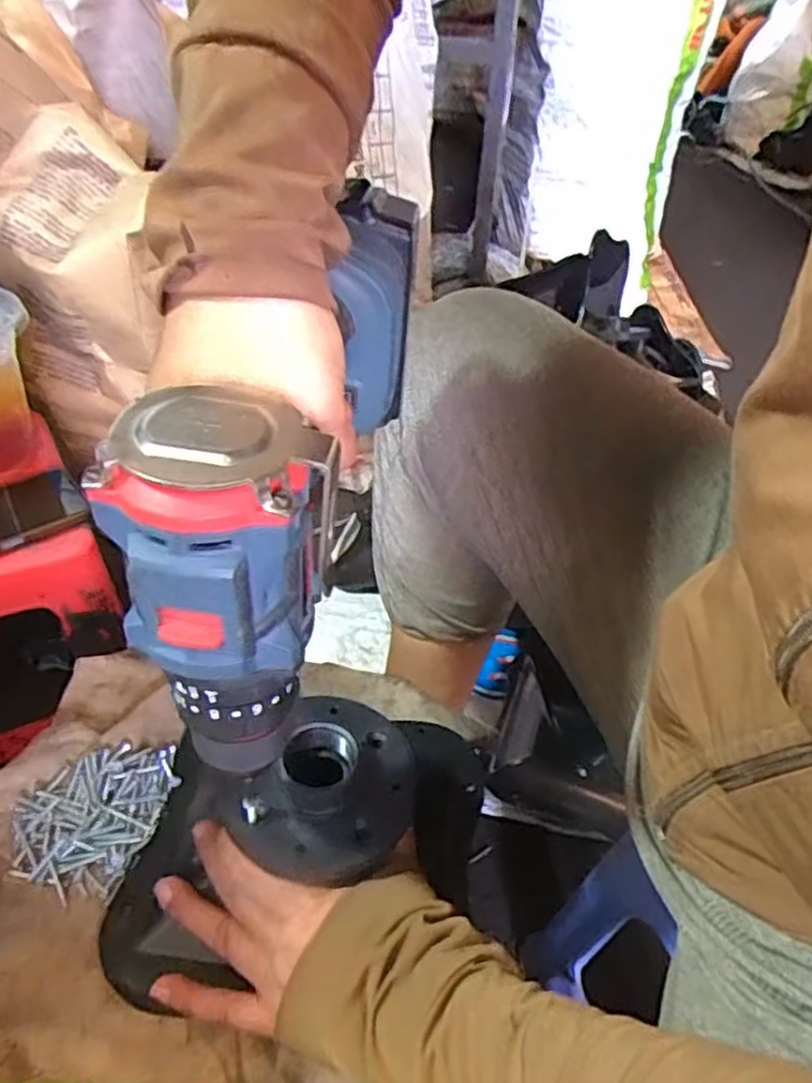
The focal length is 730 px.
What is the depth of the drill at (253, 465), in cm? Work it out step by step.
Opposite edges: (396, 197), (205, 763)
Actual size ≈ 23.7 cm
Apparent size = √((396 − 205)² + (763 − 197)²) = 597 px
Distance from the camera = focal length × actual size ÷ apparent size = 730 × 23.7 ÷ 597 = 29.0 cm
